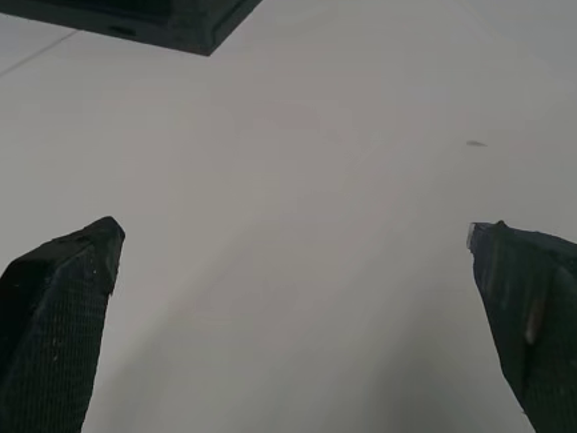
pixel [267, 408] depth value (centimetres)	13.0
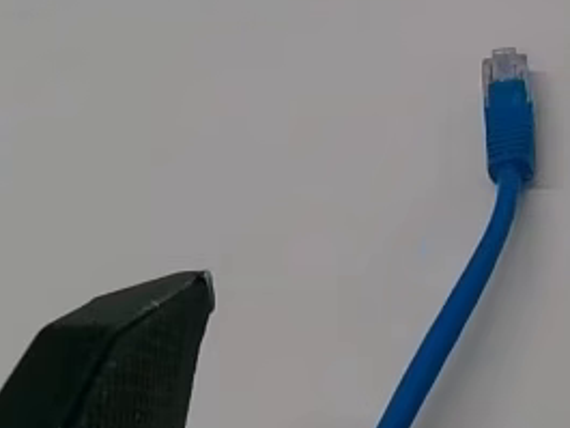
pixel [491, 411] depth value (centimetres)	14.5
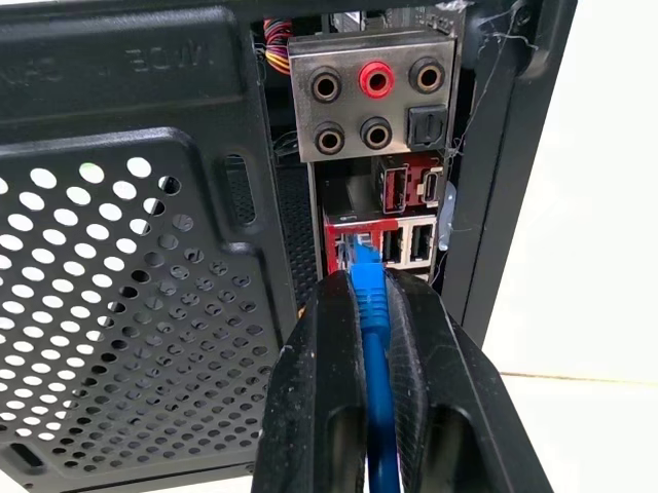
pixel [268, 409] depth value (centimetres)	6.0
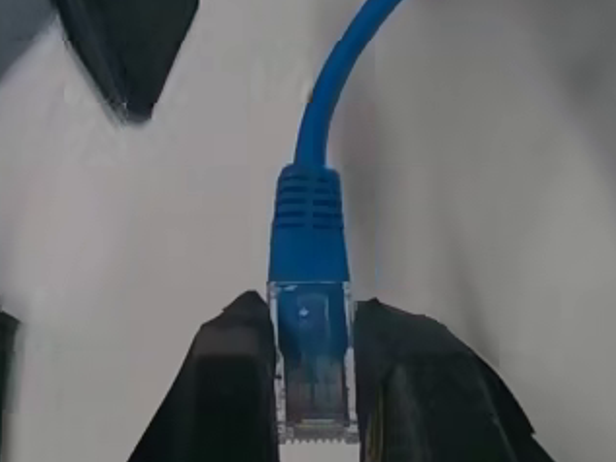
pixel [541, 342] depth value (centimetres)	14.8
